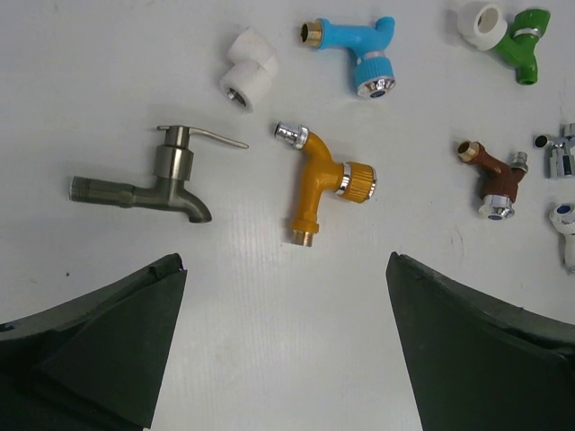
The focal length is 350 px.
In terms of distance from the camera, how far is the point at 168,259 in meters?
0.133

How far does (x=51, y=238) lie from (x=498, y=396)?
11.74 inches

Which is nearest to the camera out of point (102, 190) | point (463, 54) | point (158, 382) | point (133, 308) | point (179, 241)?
point (133, 308)

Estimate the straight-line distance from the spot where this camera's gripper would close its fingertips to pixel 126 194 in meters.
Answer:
0.177

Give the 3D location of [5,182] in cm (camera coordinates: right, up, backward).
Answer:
(-20.8, 2.8, -25.5)

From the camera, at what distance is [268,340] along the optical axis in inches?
13.14

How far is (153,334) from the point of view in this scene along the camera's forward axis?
115mm

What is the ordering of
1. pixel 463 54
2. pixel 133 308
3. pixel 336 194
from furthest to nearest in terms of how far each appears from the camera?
pixel 463 54, pixel 336 194, pixel 133 308

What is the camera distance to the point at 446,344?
95 mm

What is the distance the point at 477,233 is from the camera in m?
0.438

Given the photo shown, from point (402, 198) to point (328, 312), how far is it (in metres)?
0.149

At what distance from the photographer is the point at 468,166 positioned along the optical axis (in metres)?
0.431

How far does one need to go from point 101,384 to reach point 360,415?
358 mm

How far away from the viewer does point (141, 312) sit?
0.106m

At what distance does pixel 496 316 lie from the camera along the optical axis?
0.264ft

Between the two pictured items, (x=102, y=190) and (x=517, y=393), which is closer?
(x=517, y=393)

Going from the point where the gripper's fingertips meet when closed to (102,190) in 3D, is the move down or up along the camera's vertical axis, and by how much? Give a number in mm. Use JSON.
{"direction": "up", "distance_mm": 40}

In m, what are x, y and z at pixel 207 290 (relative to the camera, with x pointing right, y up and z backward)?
(-0.072, -0.061, -0.312)

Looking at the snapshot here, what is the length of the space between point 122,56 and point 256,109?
0.386ft

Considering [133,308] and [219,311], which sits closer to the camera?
[133,308]

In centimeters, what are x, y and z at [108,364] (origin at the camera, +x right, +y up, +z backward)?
(-4.5, -3.5, -8.7)

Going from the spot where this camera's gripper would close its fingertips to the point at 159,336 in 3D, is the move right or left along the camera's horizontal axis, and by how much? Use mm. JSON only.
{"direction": "left", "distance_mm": 43}

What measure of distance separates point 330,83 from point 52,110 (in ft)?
0.808

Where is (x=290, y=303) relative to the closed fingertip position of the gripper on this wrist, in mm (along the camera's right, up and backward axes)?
(3, -62, -193)

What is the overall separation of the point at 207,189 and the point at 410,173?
0.742ft

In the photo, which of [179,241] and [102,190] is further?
[179,241]

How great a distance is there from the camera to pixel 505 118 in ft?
1.497
